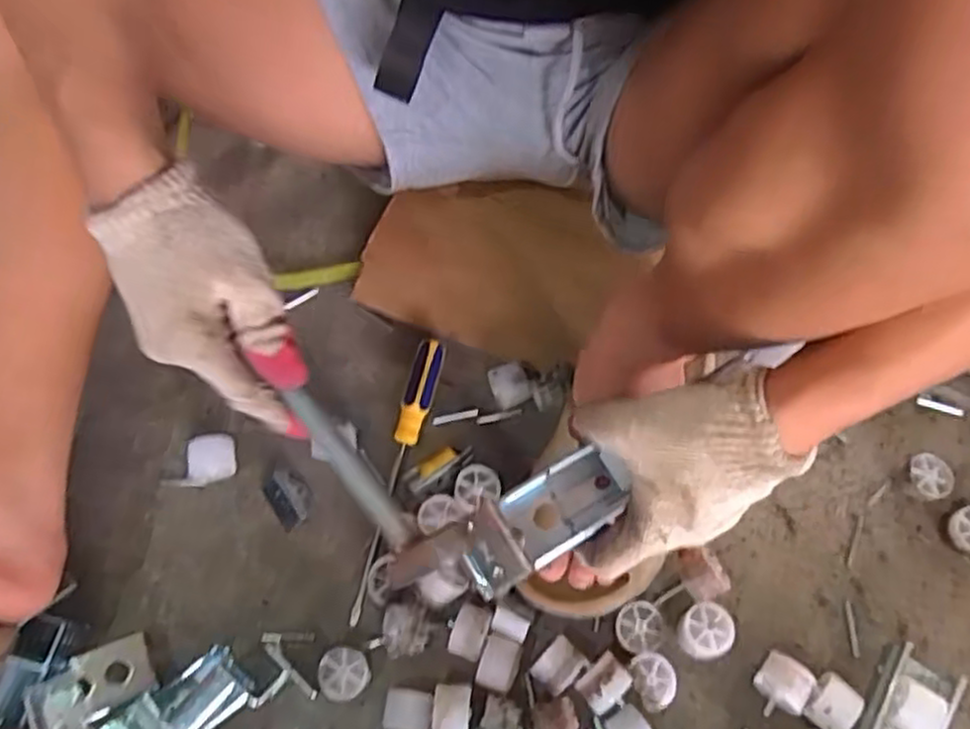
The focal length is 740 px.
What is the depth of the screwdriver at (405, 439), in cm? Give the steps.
Opposite edges: (436, 338), (349, 623)
True span across the line of sight ≈ 23.2 cm
Apparent span = √((436 − 349)² + (623 − 338)²) = 298 px
Depth = focal length × true span / apparent span = 740 × 23.2 / 298 = 57.6 cm
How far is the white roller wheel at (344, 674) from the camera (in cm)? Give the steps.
Opposite edges: (344, 645), (344, 703)
True span across the line of sight ≈ 4.1 cm
Apparent span = 703 − 645 = 58 px
Depth = focal length × true span / apparent span = 740 × 4.1 / 58 = 52.3 cm
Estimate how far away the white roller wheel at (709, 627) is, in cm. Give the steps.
Opposite edges: (706, 601), (706, 660)
True span across the line of sight ≈ 4.3 cm
Apparent span = 660 − 601 = 59 px
Depth = focal length × true span / apparent span = 740 × 4.3 / 59 = 53.9 cm
